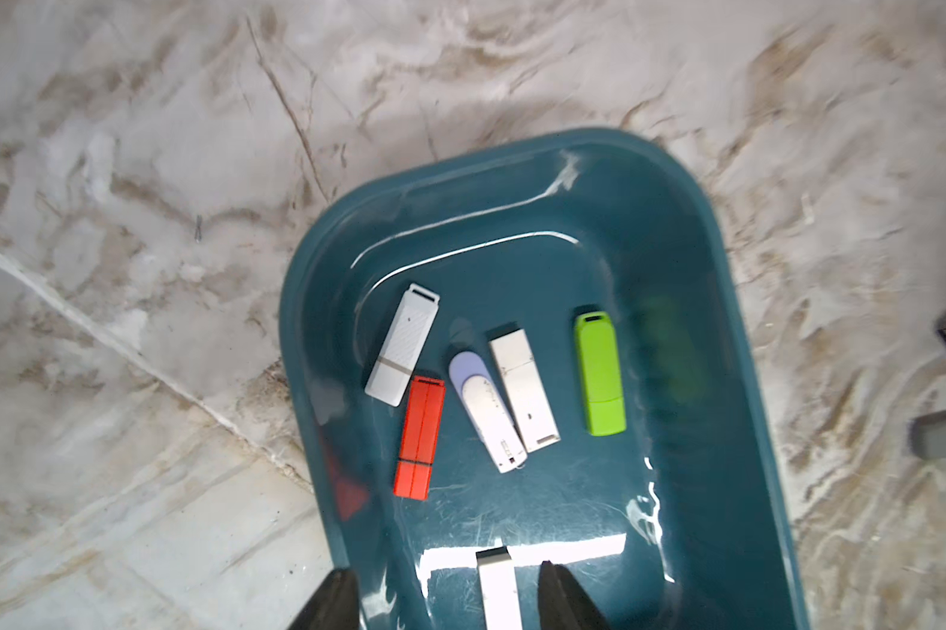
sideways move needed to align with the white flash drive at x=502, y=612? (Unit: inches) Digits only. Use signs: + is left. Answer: -1.0
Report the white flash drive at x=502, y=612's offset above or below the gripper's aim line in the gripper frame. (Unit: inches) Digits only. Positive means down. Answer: 4.4
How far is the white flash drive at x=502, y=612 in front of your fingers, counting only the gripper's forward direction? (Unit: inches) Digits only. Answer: 2.5
